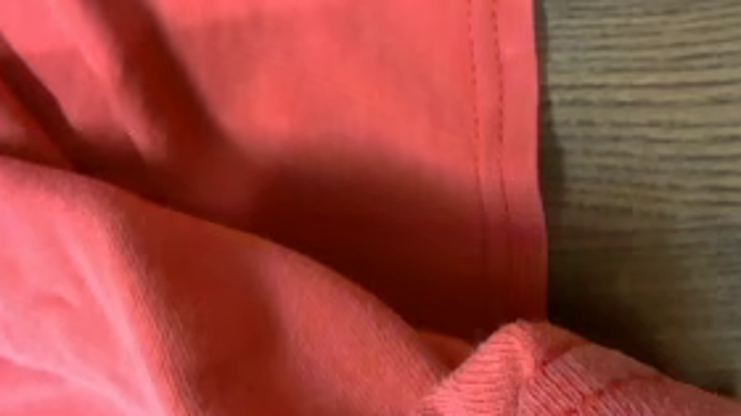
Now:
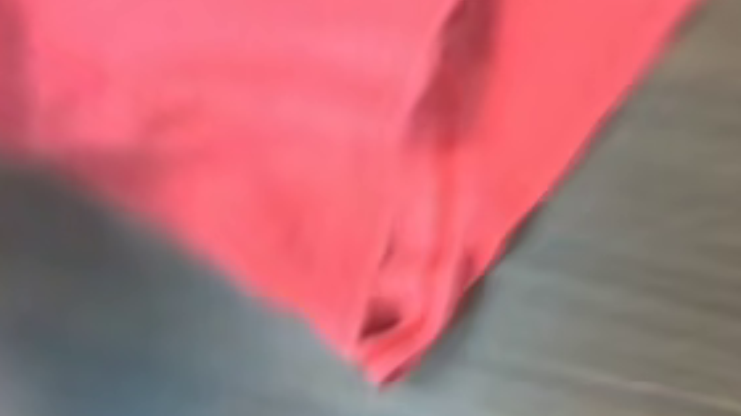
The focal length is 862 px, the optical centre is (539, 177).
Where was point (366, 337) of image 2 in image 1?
out of view
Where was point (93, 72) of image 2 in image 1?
out of view
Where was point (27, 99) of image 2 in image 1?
out of view
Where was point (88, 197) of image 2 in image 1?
out of view
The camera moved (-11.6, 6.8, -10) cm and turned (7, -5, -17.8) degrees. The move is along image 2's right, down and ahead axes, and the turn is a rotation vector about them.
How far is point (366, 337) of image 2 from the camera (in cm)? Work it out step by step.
In image 1: out of view, so can't triangulate
Estimated depth ≈ 35.9 cm
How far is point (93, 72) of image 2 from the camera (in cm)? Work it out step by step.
In image 1: out of view, so can't triangulate
Estimated depth ≈ 40.1 cm
